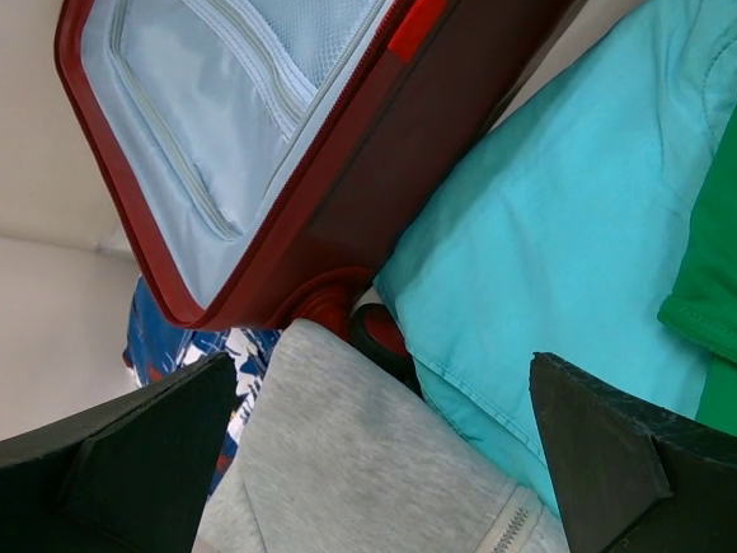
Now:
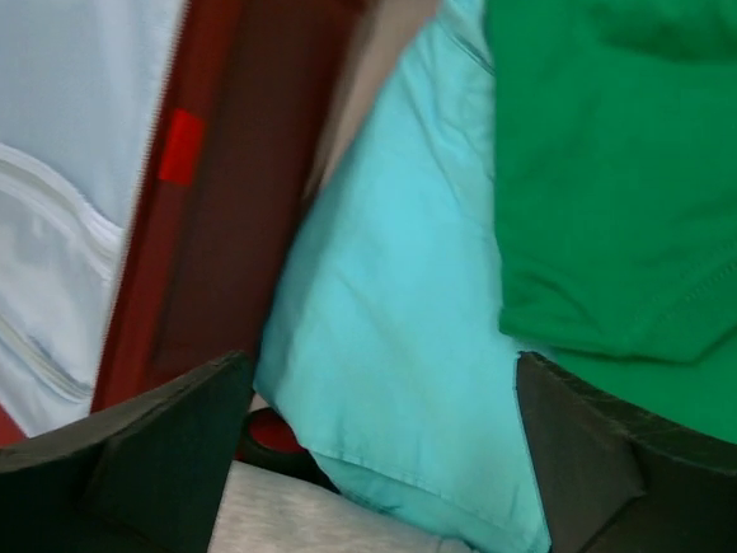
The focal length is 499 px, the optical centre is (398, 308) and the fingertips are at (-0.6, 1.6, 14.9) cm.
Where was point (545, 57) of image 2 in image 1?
out of view
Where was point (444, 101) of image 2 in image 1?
[692, 51]
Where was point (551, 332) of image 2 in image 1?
[716, 338]
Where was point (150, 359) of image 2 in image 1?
[307, 225]
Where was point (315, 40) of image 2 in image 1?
out of view
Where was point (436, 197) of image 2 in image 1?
[640, 154]
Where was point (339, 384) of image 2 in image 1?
[466, 307]
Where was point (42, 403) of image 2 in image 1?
[192, 230]
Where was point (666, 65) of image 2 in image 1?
out of view
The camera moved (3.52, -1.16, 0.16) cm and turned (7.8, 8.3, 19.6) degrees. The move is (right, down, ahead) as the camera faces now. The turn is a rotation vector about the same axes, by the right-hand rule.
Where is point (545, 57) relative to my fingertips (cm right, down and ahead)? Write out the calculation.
In image 1: out of view, so can't triangulate
Depth ≈ 20.6 cm
Right of the camera = (x - centre x) · depth / focal length = (545 - 398) · 20.6 / 499 = 6.1 cm
Down from the camera = (y - centre y) · depth / focal length = (57 - 308) · 20.6 / 499 = -10.4 cm
Offset = (right, down, depth) - fingertips = (6.1, -10.4, 20.6) - (-0.6, 1.6, 14.9) = (6.7, -12.0, 5.7) cm
Between the fingers? no
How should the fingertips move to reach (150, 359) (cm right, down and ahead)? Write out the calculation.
In image 1: (307, 225)
Lens distortion: small
Corrected for the turn = (307, 225) rotated by (-7.8, -8.3, -19.6) degrees = (220, 339)
Shift in x = 220 - 150 = 70 px
Pixels from centre = 220 - 398 = -178 px
Depth = (focal length · move right - pixels from centre · move ahead) / shift = (499 · 3.52 - (-178) · 0.16) / 70 = (1756.48 - (-28.48)) / 70 = 1784.96 / 70 = 25.5 cm
Right of the camera ≈ -12.8 cm
Down from the camera ≈ 2.6 cm
Offset = (right, down, depth) - fingertips = (-12.8, 2.6, 25.5) - (-0.6, 1.6, 14.9) = (-12.2, 1.0, 10.6) cm
Between the fingers? no
